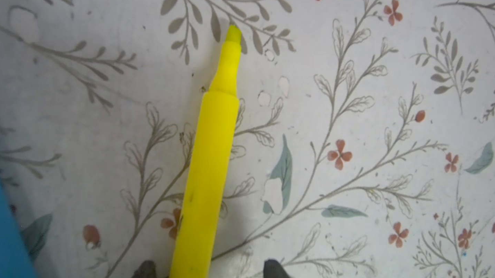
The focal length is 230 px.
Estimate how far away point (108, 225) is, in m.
0.091
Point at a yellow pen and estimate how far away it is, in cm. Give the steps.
Position in the image: (193, 257)
Opposite edges: (186, 185), (223, 192)
Size in the image = √((223 - 186)² + (192 - 185)²) = 38 px
Actual size ≈ 1.4 cm
Depth = focal length · actual size / size in the image = 230 · 1.4 / 38 = 8.5 cm
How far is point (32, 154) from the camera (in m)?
0.084
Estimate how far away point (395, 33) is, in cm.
12.3
